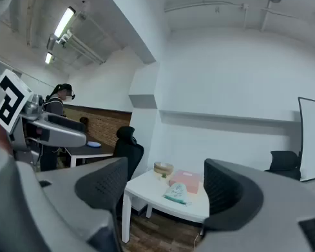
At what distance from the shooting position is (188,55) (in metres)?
1.152

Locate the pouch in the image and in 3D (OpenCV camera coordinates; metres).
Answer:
(176, 192), at (0.132, 0.491, 0.652)

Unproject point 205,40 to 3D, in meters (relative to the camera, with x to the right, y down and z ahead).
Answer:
(0.736, -1.324, 1.065)

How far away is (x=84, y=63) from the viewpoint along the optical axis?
2.894 m

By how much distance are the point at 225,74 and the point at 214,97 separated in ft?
1.160

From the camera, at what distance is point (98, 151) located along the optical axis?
4.408 ft

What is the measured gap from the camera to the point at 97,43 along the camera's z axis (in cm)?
190.5

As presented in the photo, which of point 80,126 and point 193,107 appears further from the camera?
point 193,107

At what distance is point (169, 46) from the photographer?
1.320 meters

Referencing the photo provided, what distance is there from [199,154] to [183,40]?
1.773 m

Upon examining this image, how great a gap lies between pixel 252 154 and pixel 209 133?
1.941 feet

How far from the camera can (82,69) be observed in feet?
10.130

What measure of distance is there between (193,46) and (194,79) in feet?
2.070

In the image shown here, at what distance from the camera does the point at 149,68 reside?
3.903ft

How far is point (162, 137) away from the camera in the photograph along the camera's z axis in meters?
1.331

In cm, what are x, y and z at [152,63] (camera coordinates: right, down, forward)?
(-8.3, -84.7, 117.9)

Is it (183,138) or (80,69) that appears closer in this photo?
(183,138)
